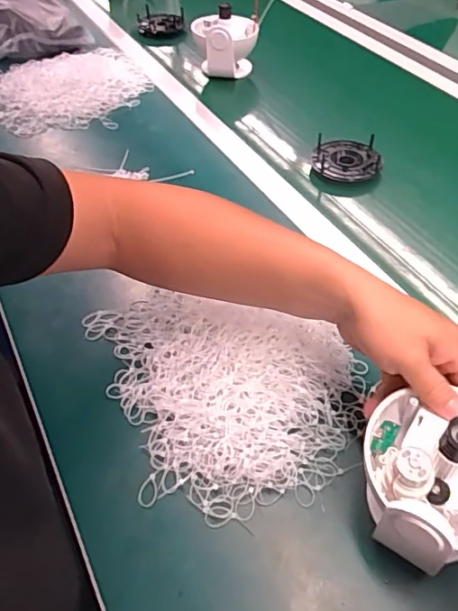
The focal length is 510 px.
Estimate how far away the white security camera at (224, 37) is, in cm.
92.2
